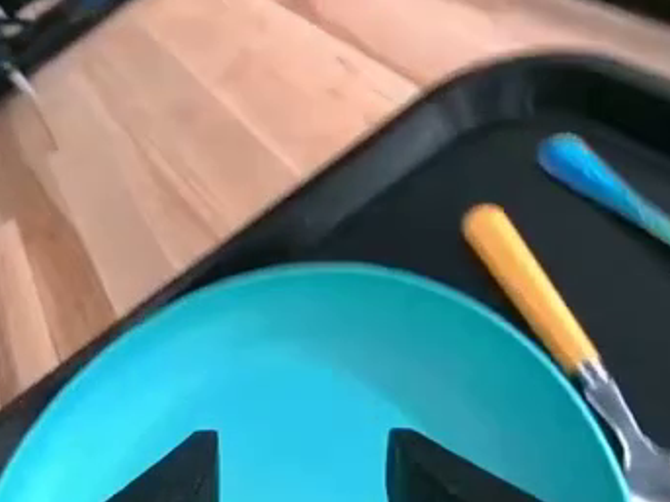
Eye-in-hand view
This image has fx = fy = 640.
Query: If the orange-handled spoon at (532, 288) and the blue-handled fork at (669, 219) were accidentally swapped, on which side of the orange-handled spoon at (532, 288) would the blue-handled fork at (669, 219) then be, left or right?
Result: Left
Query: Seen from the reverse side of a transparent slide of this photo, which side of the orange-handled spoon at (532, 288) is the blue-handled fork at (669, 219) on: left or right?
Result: Left
